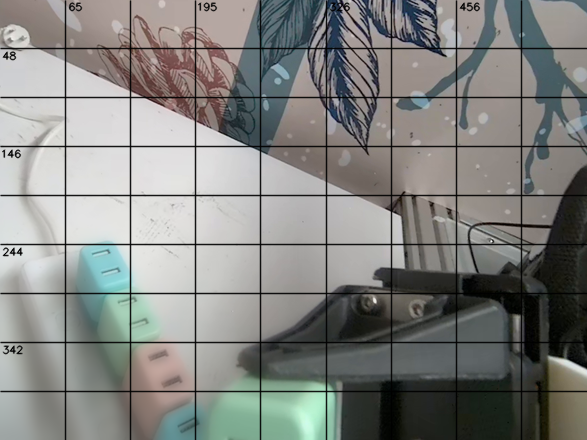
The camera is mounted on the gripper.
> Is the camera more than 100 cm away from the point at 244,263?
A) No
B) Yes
A) No
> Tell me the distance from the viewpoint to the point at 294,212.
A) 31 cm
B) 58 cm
B) 58 cm
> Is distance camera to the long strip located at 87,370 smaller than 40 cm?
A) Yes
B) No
A) Yes
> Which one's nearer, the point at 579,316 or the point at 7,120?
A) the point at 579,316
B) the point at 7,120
A) the point at 579,316
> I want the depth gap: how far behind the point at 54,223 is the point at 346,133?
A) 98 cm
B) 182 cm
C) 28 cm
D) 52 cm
C) 28 cm
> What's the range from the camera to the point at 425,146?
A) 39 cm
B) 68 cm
B) 68 cm
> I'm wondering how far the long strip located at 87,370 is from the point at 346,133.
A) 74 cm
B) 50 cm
B) 50 cm
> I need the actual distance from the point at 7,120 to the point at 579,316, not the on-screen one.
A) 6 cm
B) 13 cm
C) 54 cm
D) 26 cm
C) 54 cm
